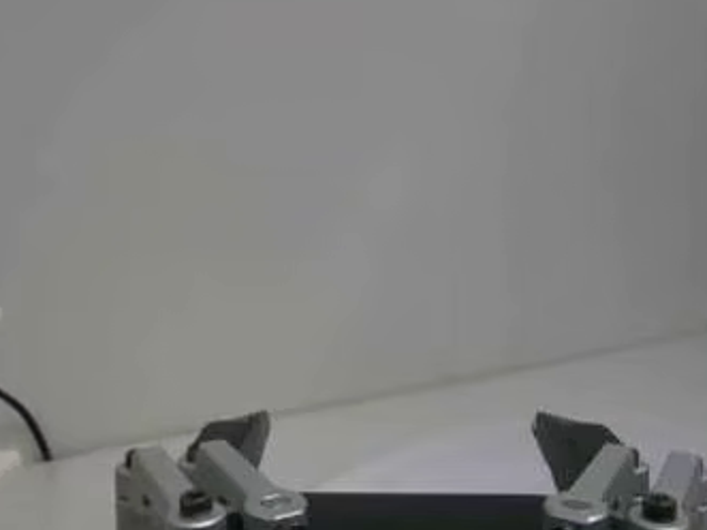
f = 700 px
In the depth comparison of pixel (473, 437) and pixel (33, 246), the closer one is pixel (473, 437).
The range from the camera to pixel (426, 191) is 0.577m.
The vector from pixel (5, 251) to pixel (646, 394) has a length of 0.536m.
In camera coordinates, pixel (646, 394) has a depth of 0.526m.
